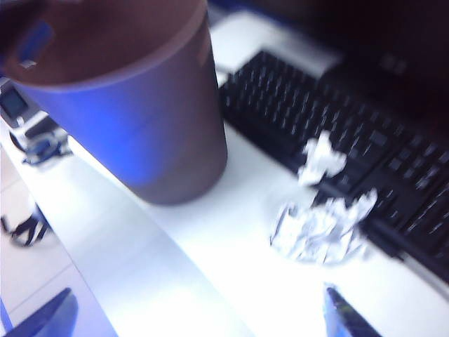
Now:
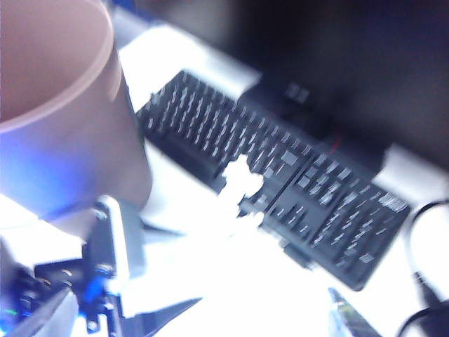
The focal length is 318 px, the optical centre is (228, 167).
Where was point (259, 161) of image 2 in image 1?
[343, 141]
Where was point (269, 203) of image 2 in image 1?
[352, 184]
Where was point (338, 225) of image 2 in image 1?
[437, 213]
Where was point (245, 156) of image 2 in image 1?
[327, 135]
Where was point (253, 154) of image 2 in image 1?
[336, 132]
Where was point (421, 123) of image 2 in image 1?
out of view
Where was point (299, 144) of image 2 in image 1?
[390, 123]
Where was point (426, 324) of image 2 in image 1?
out of view
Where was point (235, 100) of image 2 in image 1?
[316, 79]
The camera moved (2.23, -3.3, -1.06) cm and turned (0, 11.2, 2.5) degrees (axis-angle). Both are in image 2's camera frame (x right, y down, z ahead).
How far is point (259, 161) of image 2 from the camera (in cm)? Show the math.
In image 1: (343, 141)
Lens distortion: small
Without the rotation = (343, 141) rotated by (0, -11.2, -2.5) degrees = (275, 139)
Disparity in y = 139 - 161 = -22 px
Pixels from centre = 139 - 167 = -28 px
Depth = (focal length * move down - pixels from centre * move ahead) / disparity = (318 * (-3.3) - (-28) * (-1.06)) / (-22) = (-1049.4 - 29.68) / (-22) = -1079.08 / (-22) = 49.0 cm
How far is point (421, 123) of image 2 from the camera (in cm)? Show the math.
In image 1: out of view, so can't triangulate
Depth by eye: about 32.4 cm
